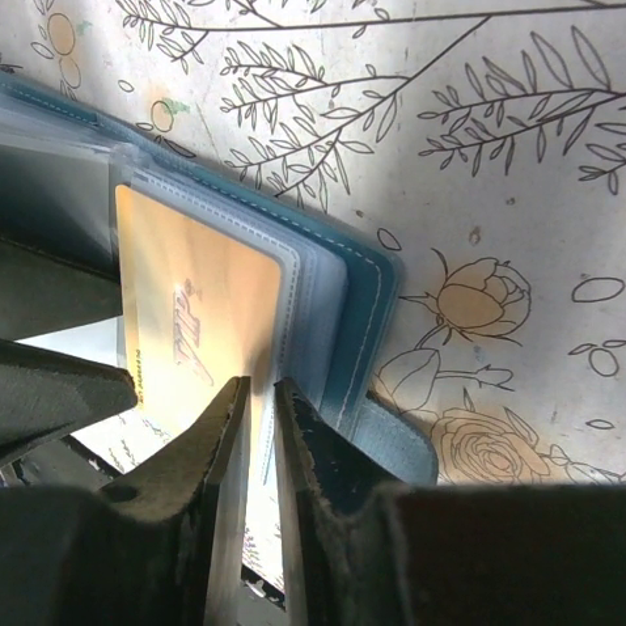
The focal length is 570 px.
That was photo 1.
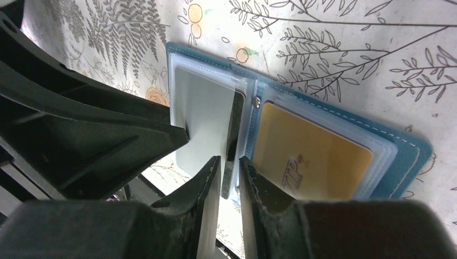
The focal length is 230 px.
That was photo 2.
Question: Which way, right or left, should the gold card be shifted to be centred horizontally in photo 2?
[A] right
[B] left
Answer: [B]

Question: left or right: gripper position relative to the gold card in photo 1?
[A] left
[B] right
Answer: [B]

